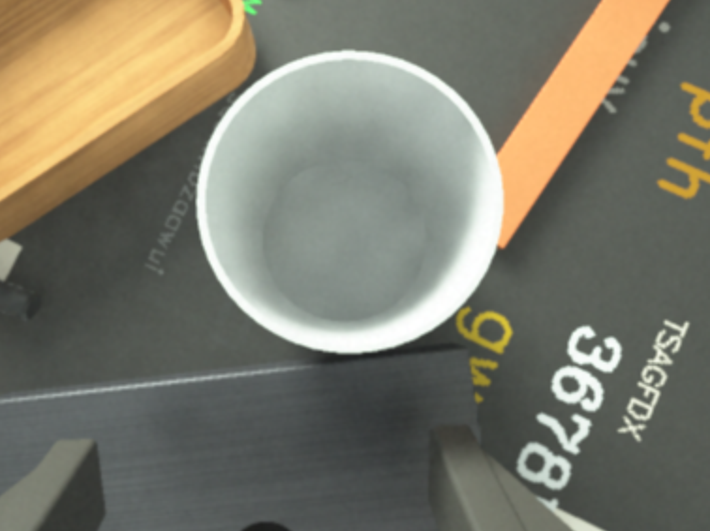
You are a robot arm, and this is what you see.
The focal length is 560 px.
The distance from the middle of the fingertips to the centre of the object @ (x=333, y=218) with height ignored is 56 mm.
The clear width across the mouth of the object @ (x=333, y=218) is 52 mm.
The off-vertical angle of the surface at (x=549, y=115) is 90 degrees.
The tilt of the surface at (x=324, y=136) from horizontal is 88 degrees.
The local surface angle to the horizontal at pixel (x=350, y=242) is 0 degrees.
